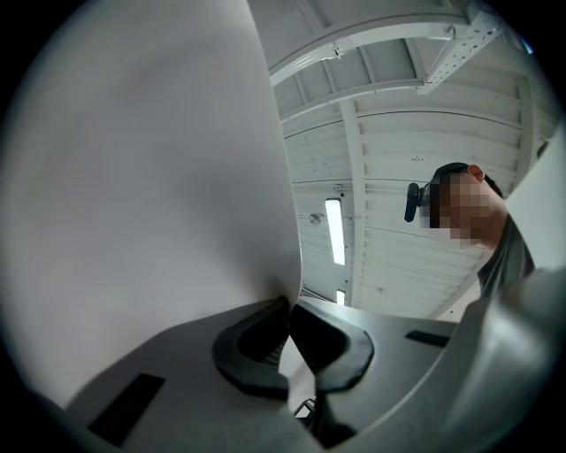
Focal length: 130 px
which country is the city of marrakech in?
morocco
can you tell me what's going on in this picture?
a gripper's dark jaws are at the edge of a big pale sheet or panel, with a person wearing head gear off to the right under a white ceiling with beams and lights.
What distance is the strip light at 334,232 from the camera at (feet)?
about 5.3ft
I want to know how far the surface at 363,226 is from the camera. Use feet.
about 5.2ft
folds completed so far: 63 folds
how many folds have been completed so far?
63 folds
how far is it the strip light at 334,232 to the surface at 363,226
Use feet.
about 1.3ft
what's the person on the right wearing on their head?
a dark headband with a camera-like device
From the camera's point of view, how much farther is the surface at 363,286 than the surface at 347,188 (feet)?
about 2.2ft
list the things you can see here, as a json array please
["gripper jaws", "large pale sheet or panel", "person with head-mounted device", "ceiling lights", "white ceiling", "ceiling beams"]
